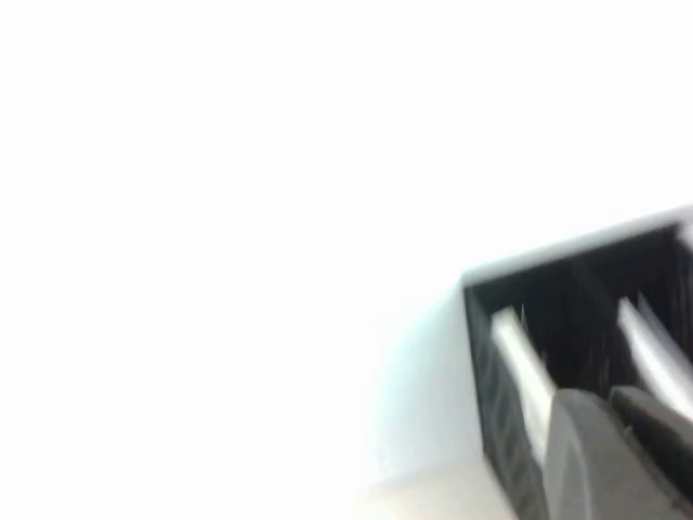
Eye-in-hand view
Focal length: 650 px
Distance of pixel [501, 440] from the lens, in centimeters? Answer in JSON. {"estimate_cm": 59.5}
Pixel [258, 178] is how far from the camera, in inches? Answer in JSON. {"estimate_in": 17.1}
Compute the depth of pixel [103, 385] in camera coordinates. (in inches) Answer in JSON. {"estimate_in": 19.7}
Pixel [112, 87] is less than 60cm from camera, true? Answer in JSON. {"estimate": true}
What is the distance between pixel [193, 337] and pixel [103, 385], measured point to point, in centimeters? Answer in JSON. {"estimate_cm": 8.0}
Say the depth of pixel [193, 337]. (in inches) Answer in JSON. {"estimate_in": 19.3}
